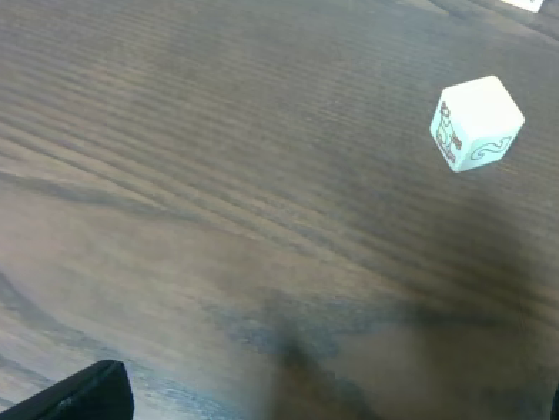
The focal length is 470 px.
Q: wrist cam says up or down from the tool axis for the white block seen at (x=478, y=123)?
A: Up.
